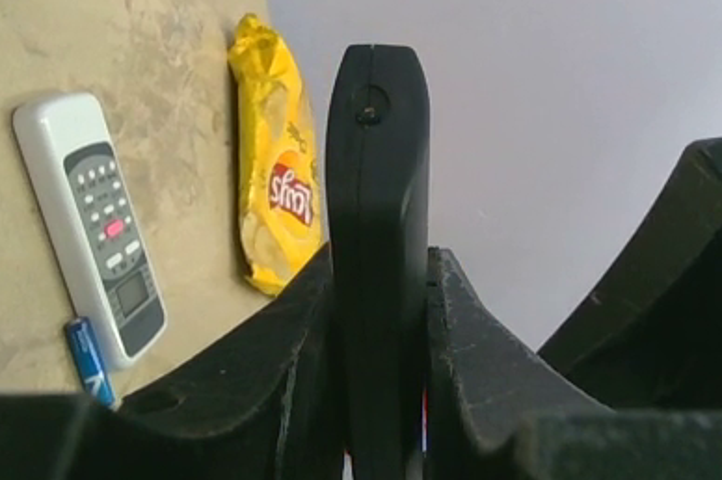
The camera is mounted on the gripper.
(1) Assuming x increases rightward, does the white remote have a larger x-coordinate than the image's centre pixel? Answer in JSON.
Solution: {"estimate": "no"}
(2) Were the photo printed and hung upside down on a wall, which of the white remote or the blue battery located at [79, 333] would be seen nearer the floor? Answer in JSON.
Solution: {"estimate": "the white remote"}
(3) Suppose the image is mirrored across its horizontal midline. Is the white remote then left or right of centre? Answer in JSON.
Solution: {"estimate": "left"}
